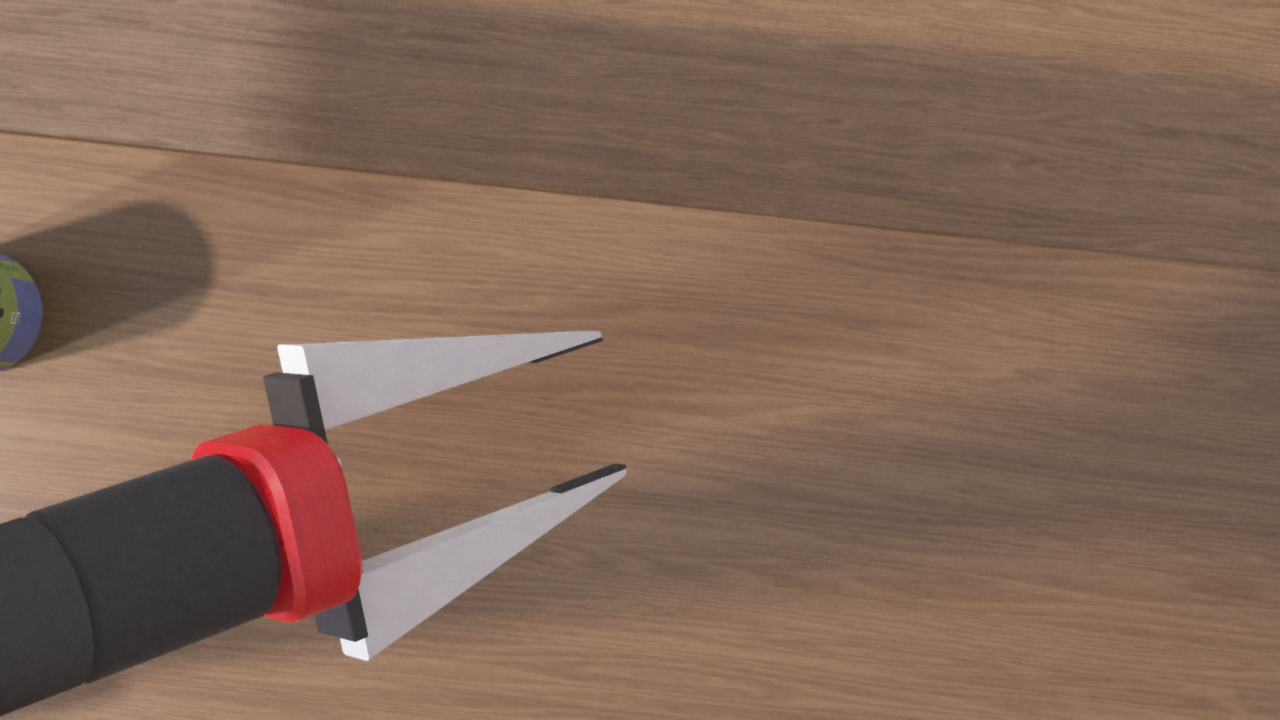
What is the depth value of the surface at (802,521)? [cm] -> around 108.2 centimetres
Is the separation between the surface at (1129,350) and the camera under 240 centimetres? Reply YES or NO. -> YES
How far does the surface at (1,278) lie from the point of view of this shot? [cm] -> around 102.1 centimetres
